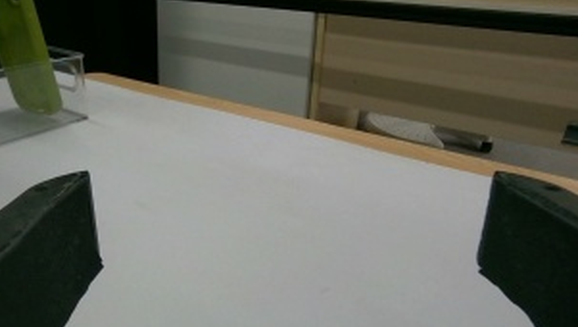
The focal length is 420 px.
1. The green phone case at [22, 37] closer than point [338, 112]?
yes
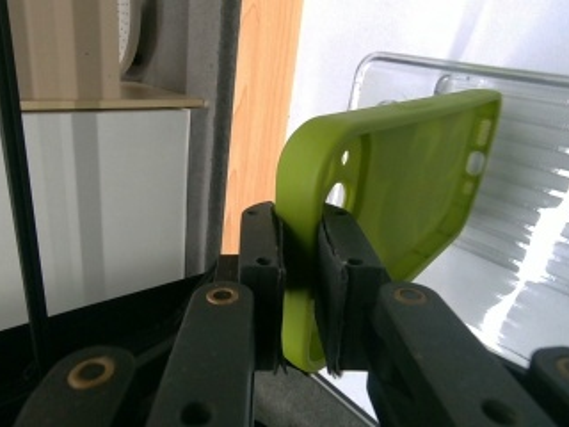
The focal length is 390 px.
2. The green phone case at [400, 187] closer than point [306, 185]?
no
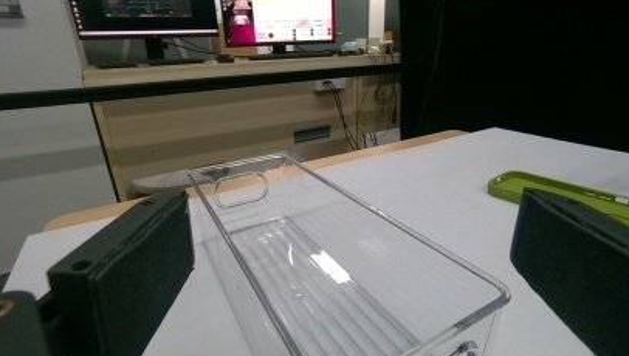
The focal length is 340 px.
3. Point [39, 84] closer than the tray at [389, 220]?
no
